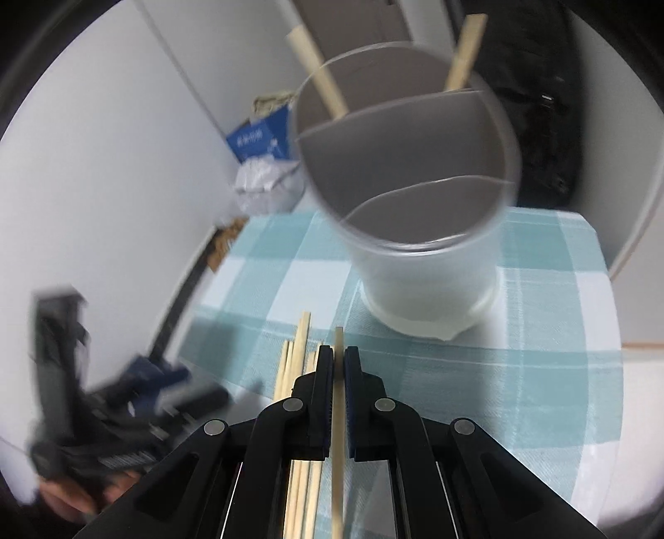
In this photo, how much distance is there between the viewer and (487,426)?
131mm

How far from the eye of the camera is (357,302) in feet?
0.730

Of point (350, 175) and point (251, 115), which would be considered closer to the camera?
point (350, 175)

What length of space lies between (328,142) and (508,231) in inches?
7.49

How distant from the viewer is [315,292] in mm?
245

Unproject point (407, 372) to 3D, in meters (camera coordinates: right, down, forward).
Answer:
(0.048, 0.061, 0.174)

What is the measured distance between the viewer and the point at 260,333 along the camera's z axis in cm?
23.7

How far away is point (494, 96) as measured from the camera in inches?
8.21

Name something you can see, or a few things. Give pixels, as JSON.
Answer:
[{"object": "black bag", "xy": [535, 125]}, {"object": "white divided holder", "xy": [415, 232]}]

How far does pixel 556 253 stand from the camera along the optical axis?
0.175 m

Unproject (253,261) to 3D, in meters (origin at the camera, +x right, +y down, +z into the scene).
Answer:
(-0.106, -0.033, 0.302)

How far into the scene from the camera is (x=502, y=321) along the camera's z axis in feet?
0.549

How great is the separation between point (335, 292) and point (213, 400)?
0.141 metres

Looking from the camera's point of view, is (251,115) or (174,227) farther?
(251,115)

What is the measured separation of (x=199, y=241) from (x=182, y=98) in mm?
729

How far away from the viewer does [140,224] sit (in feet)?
2.516

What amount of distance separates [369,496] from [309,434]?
11.6cm

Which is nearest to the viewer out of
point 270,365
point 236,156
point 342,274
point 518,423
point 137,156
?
point 518,423
